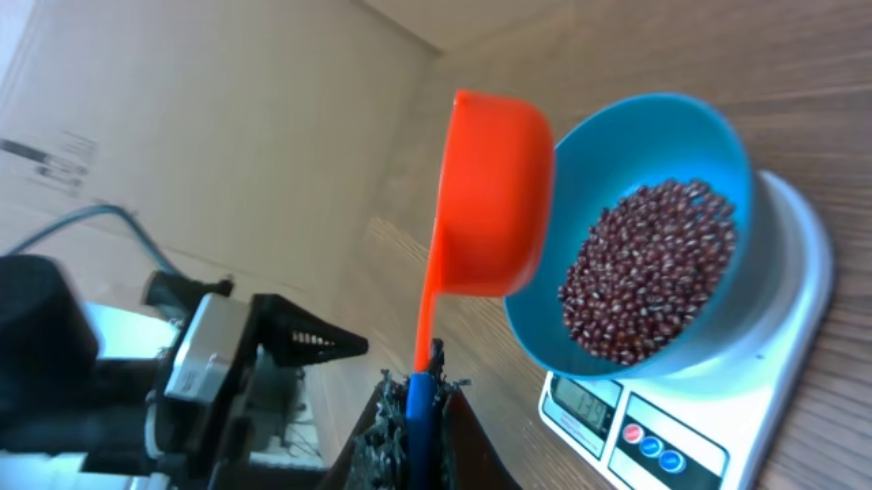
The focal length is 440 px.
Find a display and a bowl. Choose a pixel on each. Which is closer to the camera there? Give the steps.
Display: at (574, 396), depth ≈ 33.7 cm
Bowl: at (658, 136), depth ≈ 27.6 cm
Depths: 27.6 < 33.7
Answer: bowl
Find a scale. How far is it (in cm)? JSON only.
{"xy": [673, 430], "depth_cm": 26.2}
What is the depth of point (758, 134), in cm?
30.0
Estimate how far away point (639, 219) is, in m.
0.296
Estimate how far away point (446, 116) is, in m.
0.817
